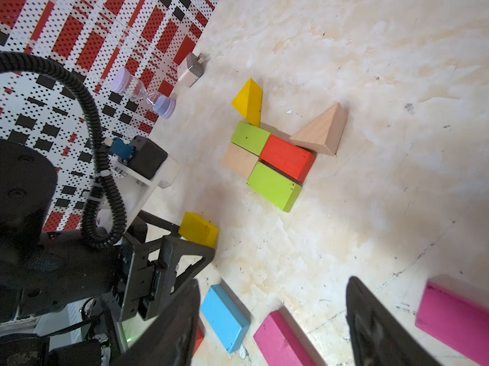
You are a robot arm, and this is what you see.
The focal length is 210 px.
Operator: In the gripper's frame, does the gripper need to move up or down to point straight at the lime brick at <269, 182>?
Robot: down
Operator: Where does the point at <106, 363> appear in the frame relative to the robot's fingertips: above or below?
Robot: below
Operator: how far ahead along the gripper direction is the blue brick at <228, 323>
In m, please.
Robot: 0.067
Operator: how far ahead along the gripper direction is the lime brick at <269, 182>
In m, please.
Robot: 0.143
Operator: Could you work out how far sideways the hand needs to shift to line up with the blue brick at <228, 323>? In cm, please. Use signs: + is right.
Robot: -4.0
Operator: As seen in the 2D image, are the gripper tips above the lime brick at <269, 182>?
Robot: no
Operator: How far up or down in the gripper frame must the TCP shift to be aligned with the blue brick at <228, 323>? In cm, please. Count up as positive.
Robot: -13.7
